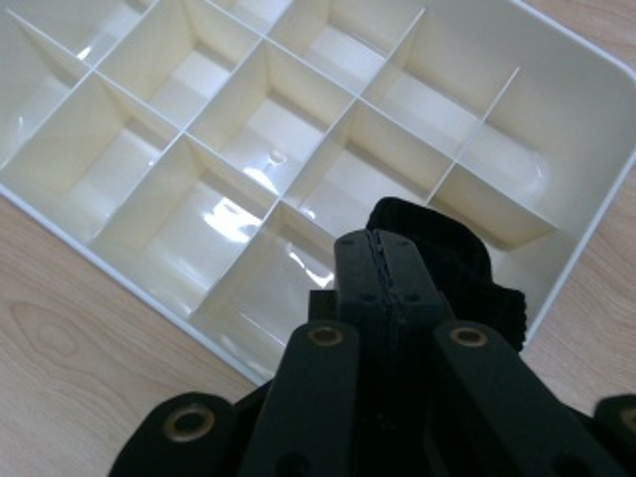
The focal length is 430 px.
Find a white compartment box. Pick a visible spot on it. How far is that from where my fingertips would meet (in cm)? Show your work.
Where the fingertips would meet: pixel (367, 263), depth ~ 11.2 cm
White compartment box: pixel (201, 130), depth ~ 21.8 cm
Forward = object depth - fingertip depth = 21.8 - 11.2 = 10.6 cm
Right of the fingertips ~ -7.5 cm
Down from the fingertips ~ -6.1 cm
Straight-line distance = sqrt(forward**2 + right**2 + down**2) = sqrt(10.6**2 + (-7.5)**2 + (-6.1)**2) = 14.3 cm
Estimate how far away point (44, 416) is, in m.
0.223
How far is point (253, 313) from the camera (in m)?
0.234
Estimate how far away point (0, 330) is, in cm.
23.1
